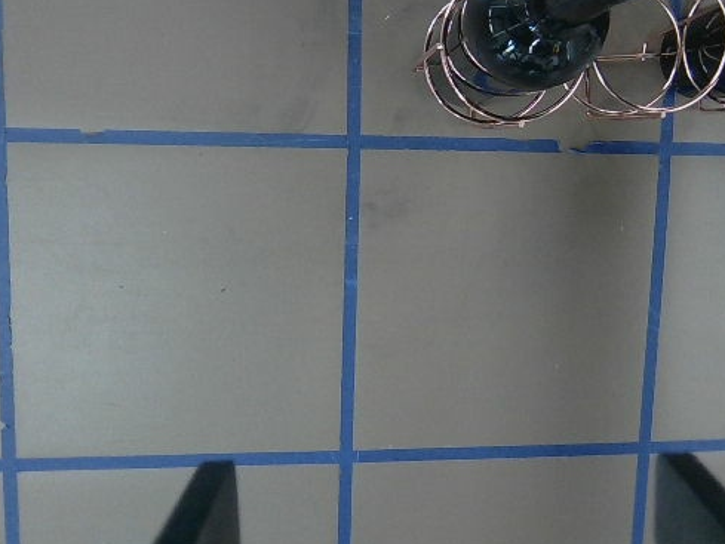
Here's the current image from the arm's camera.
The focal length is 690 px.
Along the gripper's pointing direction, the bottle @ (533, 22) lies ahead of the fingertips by 17 centimetres.
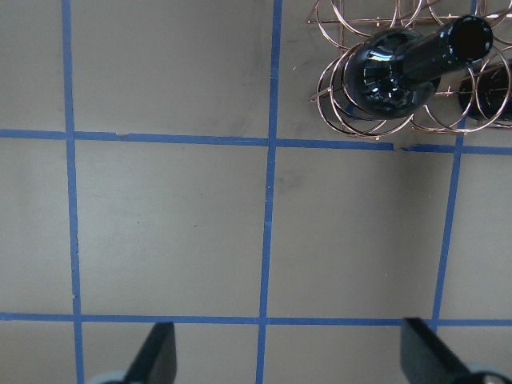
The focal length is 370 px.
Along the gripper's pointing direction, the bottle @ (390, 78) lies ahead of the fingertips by 13 centimetres.
